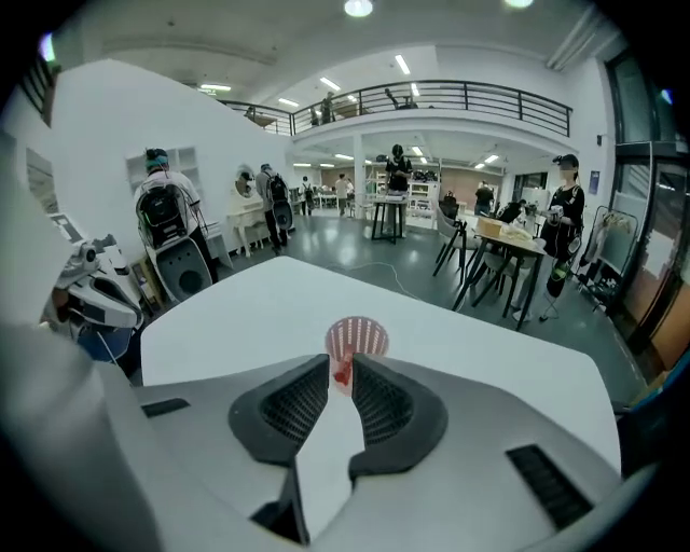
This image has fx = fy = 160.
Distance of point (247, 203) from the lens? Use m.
2.49 meters
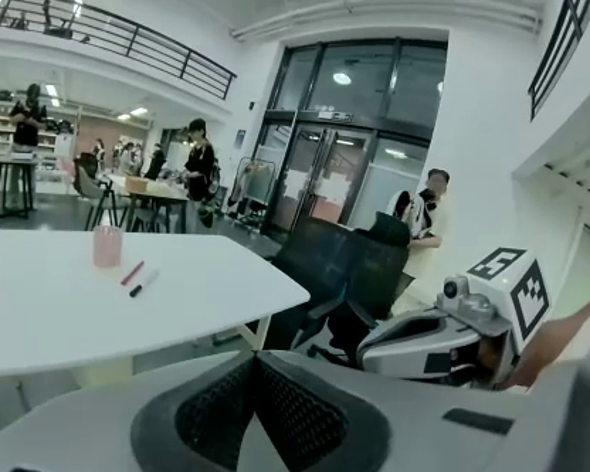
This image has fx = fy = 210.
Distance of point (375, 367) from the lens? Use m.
0.17 meters
